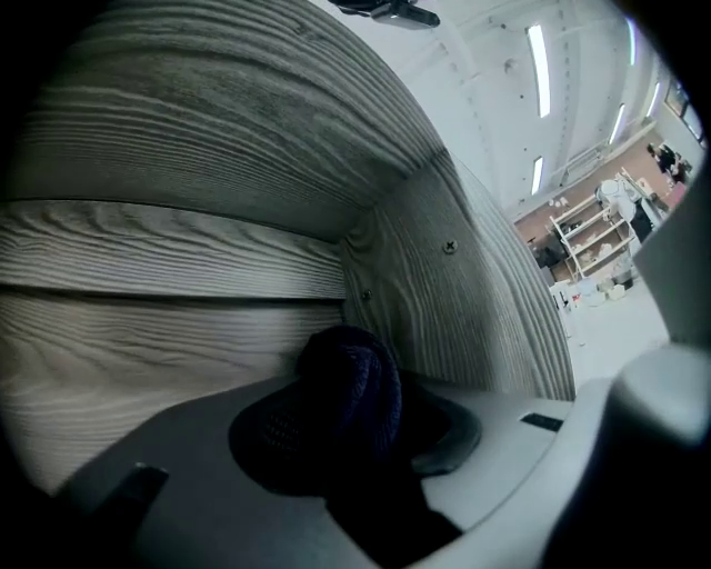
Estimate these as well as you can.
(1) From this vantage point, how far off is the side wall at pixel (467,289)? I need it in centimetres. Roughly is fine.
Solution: 7 cm
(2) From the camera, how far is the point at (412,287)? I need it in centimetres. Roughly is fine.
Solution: 10 cm
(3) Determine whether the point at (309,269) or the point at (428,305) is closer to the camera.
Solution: the point at (428,305)
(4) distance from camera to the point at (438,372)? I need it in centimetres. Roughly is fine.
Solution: 8 cm
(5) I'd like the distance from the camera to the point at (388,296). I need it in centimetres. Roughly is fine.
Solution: 11 cm
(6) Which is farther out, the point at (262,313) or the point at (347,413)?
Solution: the point at (262,313)
